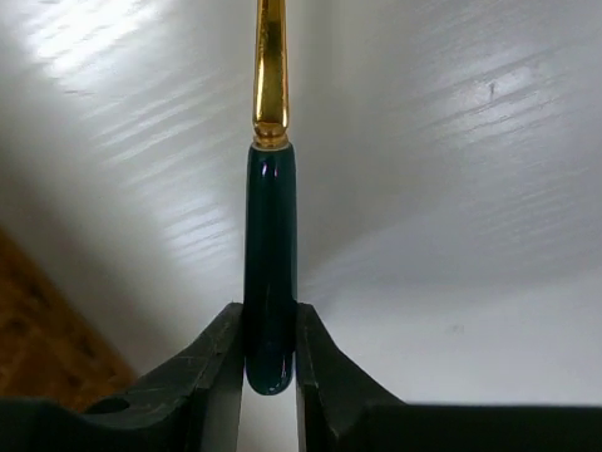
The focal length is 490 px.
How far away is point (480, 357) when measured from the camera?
180 millimetres

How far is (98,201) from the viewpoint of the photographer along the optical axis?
0.472 feet

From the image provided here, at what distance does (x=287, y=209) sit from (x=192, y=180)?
0.035 metres

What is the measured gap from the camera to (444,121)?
130 millimetres

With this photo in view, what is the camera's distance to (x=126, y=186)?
0.141m

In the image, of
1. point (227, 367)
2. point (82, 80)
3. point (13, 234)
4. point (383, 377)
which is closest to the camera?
point (227, 367)

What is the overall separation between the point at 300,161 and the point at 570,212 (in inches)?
3.17

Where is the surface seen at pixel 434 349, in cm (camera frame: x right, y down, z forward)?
(4.9, 4.5, 17.8)

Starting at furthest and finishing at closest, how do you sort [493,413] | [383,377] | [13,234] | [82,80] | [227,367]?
1. [383,377]
2. [13,234]
3. [82,80]
4. [227,367]
5. [493,413]

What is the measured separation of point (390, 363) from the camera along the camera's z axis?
182 mm

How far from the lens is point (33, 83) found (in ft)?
0.409

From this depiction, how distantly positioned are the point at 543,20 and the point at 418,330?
10.2 cm

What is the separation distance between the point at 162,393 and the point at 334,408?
2.9 centimetres

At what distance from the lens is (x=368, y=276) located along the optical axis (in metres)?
0.159

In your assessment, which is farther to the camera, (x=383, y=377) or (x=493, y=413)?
(x=383, y=377)

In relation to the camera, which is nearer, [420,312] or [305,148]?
[305,148]

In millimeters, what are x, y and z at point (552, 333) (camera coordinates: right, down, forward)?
(89, 38, 173)

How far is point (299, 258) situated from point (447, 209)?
0.154ft

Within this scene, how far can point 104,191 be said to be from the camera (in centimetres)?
14.2

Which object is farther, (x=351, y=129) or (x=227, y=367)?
(x=351, y=129)

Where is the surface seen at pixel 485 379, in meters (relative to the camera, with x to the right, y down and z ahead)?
(0.071, 0.059, 0.187)

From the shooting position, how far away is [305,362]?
96mm
